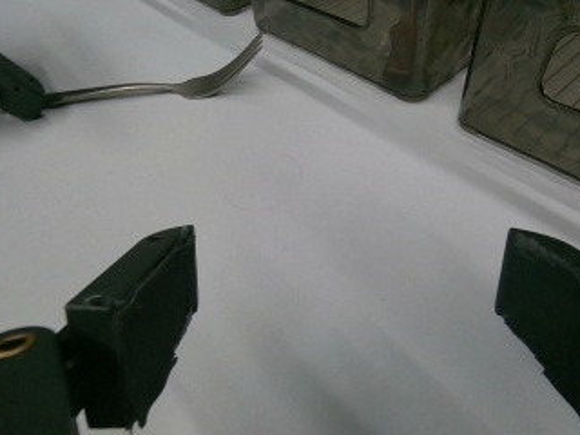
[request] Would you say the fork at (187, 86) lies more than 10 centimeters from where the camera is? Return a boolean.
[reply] true
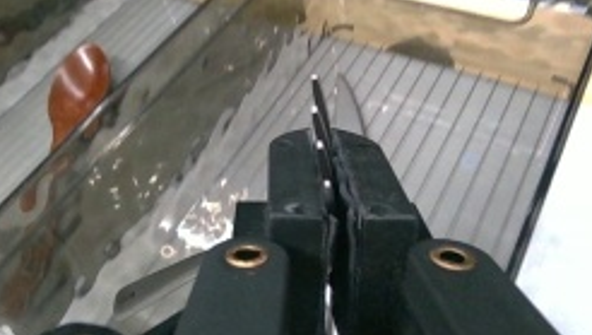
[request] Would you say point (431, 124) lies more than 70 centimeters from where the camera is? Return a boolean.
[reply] false
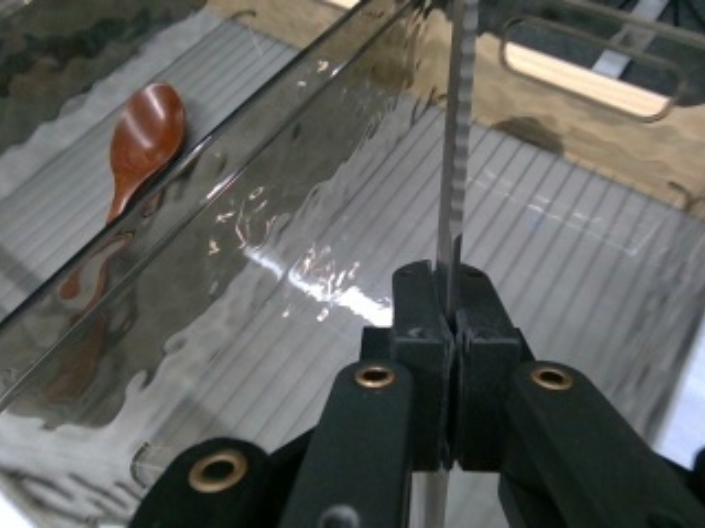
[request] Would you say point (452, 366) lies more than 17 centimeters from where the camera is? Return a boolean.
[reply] false
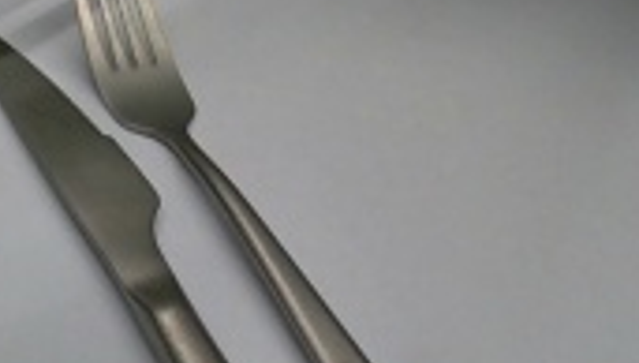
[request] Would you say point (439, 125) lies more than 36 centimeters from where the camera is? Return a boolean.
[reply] false
